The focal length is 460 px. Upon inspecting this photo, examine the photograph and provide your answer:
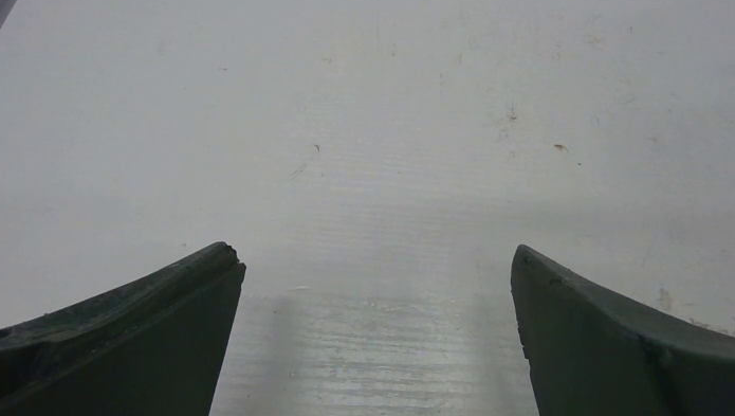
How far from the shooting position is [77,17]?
0.268 meters

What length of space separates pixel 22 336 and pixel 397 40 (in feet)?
0.720

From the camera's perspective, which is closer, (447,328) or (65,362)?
(65,362)

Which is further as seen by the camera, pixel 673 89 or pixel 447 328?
pixel 673 89

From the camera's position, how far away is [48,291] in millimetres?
195

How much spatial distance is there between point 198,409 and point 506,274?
12.6 cm

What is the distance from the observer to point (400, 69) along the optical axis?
0.240 m

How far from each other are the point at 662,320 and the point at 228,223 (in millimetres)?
169

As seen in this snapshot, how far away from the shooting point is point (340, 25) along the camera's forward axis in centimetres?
25.6

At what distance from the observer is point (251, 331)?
0.184 metres

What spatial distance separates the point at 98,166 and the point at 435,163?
6.29 inches

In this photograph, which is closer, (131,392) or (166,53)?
(131,392)

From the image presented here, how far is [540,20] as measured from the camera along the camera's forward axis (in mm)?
250

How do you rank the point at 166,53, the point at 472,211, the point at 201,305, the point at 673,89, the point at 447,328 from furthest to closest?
the point at 166,53, the point at 673,89, the point at 472,211, the point at 447,328, the point at 201,305

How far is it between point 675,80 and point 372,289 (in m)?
0.189

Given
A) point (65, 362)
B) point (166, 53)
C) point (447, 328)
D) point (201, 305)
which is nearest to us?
point (65, 362)

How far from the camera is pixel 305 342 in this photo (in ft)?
0.595

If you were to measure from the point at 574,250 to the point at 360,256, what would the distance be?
3.60 inches

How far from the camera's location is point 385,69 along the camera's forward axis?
0.240 m

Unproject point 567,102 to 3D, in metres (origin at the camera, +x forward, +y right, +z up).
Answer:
(0.225, 0.101, 0.053)

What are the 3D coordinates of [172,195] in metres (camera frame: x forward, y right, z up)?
(0.213, -0.089, 0.006)

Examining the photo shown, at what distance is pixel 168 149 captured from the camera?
22.4cm

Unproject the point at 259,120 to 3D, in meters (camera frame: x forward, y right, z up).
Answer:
(0.230, -0.053, 0.044)
